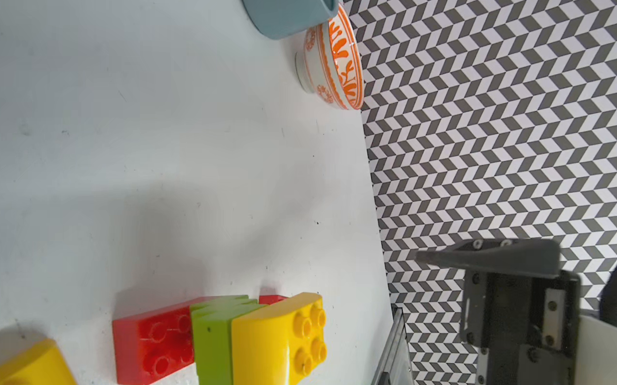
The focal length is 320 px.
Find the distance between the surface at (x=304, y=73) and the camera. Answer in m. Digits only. 0.405
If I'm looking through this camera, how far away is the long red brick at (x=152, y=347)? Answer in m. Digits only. 0.163
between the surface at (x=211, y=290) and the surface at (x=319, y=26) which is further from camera surface at (x=319, y=26)
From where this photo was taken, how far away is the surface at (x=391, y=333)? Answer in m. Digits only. 0.631
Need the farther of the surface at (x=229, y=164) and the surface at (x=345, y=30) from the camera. surface at (x=345, y=30)
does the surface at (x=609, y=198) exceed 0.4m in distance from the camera Yes
